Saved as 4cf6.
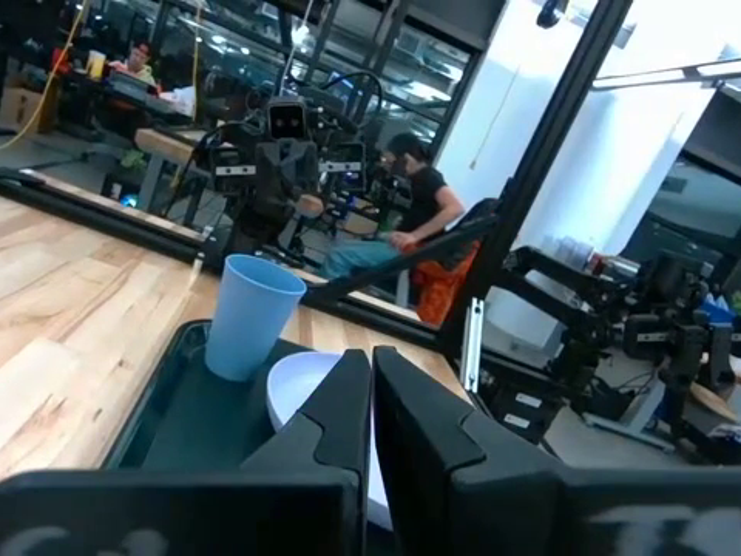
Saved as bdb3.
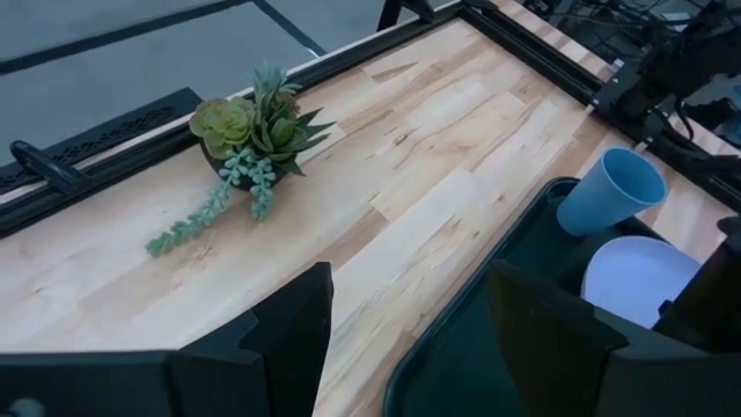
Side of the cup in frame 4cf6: left.
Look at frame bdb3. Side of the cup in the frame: right.
